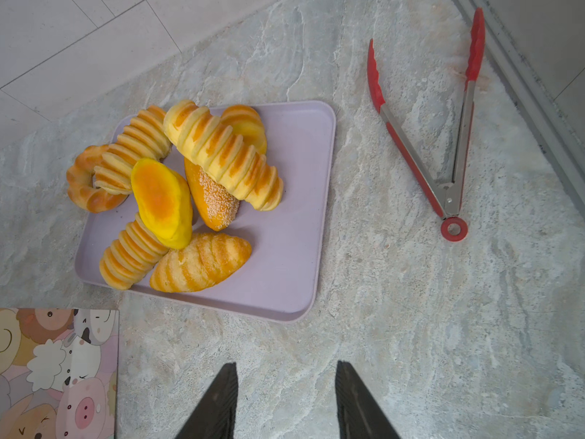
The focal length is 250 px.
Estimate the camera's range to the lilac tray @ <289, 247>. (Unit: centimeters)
about 30.2 cm

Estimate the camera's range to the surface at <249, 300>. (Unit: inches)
about 11.6 in

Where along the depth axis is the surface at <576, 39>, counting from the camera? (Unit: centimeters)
about 28.9 cm

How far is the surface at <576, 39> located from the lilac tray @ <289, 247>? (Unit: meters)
about 0.374 m

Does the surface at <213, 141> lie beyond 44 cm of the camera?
no

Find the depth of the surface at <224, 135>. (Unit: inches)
about 10.4 in

